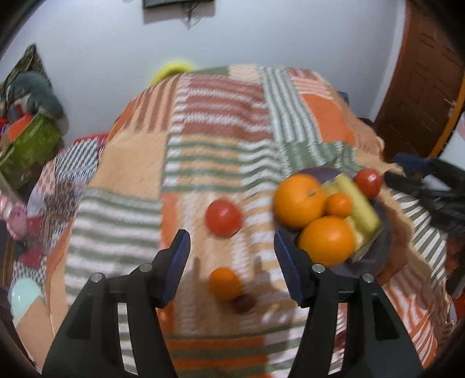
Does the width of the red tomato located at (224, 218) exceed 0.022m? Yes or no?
Yes.
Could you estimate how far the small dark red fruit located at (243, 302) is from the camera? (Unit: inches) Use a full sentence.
Relative to the camera, the small dark red fruit located at (243, 302) sits at a depth of 6.2in.
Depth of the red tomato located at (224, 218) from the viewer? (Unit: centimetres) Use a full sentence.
Looking through the camera, the red tomato located at (224, 218) is about 20.3cm away.
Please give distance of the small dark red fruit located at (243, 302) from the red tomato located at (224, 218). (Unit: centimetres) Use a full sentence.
The 3D distance between the small dark red fruit located at (243, 302) and the red tomato located at (224, 218) comes to 9.8cm.
